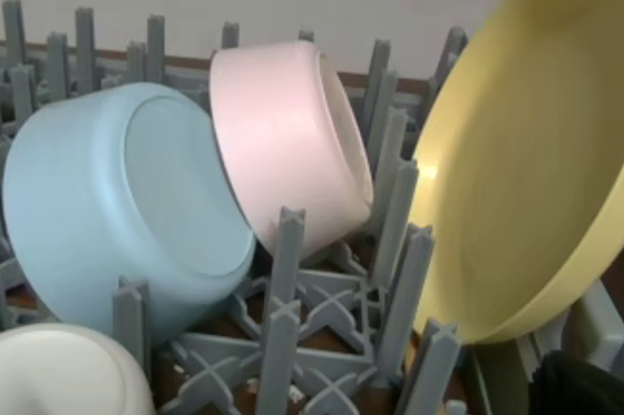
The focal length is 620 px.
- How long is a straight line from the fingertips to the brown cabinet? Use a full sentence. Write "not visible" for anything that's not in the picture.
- not visible
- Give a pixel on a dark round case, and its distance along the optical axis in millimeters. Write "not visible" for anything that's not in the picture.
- not visible
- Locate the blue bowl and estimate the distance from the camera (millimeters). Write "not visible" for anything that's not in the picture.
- (129, 205), 227 millimetres
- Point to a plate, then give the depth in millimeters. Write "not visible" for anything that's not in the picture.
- (552, 142), 271 millimetres
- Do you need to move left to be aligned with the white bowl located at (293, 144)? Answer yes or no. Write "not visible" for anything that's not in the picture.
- no
